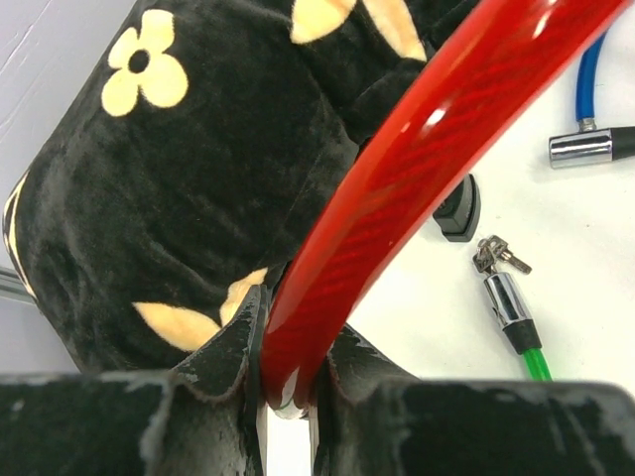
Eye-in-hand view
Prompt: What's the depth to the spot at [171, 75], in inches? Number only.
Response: 13.5

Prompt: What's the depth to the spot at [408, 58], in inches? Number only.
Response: 14.6

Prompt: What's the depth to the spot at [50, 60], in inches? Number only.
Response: 19.6

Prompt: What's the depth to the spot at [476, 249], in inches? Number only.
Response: 14.1

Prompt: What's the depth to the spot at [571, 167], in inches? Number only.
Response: 13.6

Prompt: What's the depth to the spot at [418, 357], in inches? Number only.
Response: 13.9

